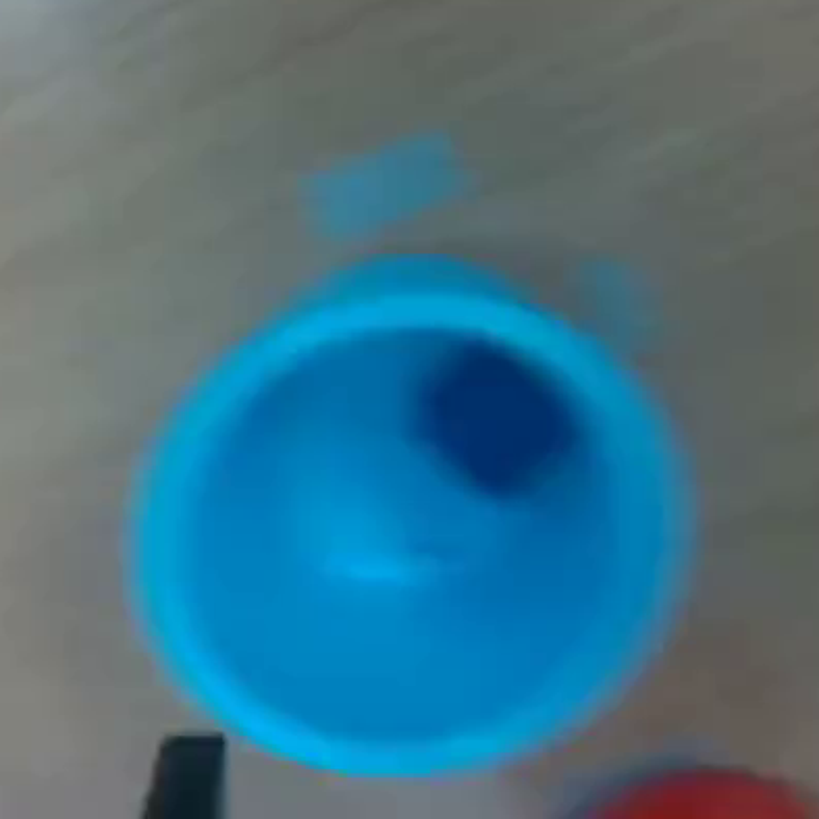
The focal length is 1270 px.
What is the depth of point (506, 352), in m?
0.294
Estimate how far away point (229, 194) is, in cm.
29.6
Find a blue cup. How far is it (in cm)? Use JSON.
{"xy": [410, 539], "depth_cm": 31.3}
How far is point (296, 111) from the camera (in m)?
0.290
